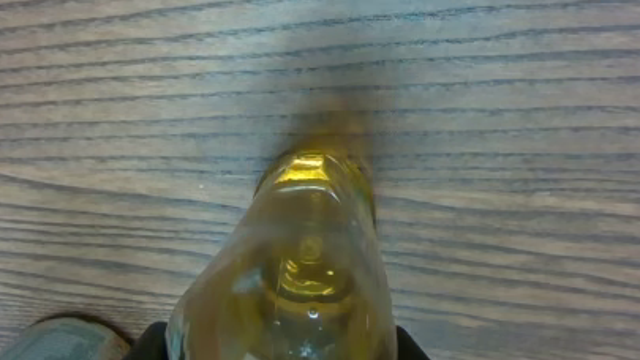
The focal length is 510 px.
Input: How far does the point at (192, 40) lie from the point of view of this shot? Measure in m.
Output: 0.188 m
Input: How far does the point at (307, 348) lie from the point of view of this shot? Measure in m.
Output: 0.075 m
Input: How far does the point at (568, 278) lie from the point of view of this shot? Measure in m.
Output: 0.202 m
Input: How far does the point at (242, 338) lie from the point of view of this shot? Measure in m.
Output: 0.076 m
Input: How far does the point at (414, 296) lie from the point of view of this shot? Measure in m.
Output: 0.206 m
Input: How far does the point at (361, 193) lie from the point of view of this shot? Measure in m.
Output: 0.191 m
